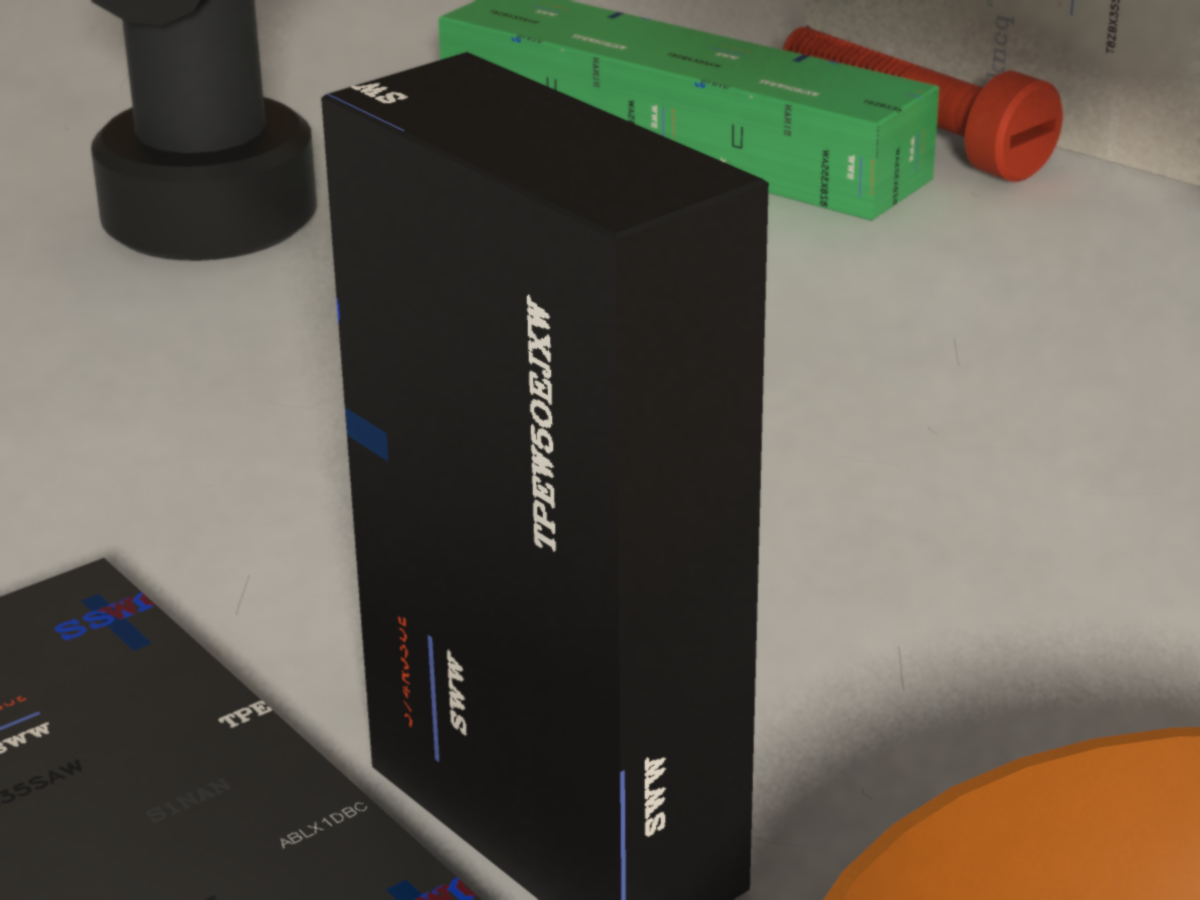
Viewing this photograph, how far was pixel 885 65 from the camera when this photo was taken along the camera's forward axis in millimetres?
884

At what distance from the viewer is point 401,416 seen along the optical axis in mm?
491

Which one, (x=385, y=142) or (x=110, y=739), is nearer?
(x=385, y=142)

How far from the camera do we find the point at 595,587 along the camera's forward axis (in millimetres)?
456

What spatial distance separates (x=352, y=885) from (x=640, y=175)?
168 millimetres

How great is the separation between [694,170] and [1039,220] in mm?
414

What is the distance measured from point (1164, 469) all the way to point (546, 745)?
0.261m

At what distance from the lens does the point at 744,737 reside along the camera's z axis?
1.625 ft

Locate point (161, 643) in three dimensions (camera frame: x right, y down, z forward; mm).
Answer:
(-108, 48, 578)

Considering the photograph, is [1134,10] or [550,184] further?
[1134,10]

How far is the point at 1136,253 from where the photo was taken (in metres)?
0.802

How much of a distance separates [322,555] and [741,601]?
0.641 ft

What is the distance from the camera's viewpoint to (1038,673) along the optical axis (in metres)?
0.590

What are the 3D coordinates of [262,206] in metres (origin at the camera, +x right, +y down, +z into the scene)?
(-0.116, -0.083, 0.800)

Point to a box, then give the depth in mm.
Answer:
(721, 97), 843 mm

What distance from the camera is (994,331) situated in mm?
752

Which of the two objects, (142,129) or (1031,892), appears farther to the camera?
(142,129)

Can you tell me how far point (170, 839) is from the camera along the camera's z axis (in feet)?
1.681
